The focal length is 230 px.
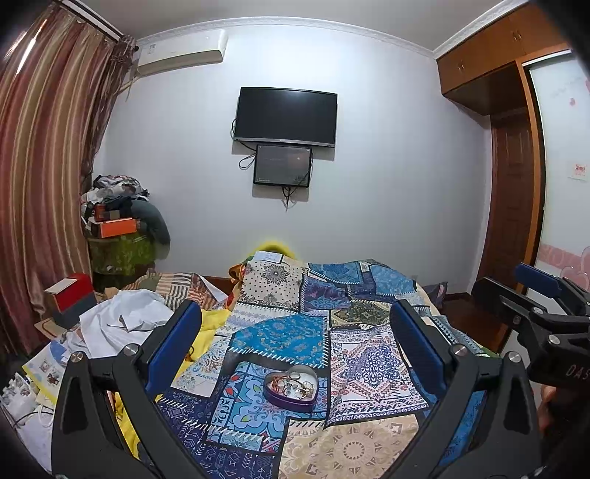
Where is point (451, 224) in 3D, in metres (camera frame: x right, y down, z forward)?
(1.447, -0.121, 1.739)

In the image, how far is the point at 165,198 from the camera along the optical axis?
5.229 ft

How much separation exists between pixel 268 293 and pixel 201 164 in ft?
4.08

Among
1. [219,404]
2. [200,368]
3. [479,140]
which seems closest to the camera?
[219,404]

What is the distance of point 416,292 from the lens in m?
0.86

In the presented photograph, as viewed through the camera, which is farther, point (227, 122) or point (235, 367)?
point (227, 122)

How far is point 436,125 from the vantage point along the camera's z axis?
1.55 metres

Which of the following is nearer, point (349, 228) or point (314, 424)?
point (314, 424)

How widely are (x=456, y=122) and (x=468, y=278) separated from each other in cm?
160.7

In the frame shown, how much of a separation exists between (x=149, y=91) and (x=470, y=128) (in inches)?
120.24

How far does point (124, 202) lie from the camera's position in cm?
123.0

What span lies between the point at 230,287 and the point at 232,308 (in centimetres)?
34.5

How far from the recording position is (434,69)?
1427mm

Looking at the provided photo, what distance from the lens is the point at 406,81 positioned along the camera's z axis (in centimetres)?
146.3

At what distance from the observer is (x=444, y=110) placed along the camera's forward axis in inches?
59.90

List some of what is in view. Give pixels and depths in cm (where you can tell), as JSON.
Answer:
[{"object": "patchwork bedspread", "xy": [354, 353], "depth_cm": 45.6}, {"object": "purple heart-shaped tin", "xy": [291, 387], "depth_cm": 33.8}, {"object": "red box", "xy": [70, 294]}, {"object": "wooden door", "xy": [516, 206]}, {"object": "wall television", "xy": [285, 116], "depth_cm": 145.0}, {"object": "cluttered stand", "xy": [118, 235], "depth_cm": 116.5}]

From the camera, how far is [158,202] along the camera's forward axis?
1595mm

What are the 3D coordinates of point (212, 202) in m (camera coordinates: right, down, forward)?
(-0.630, -0.264, 1.626)
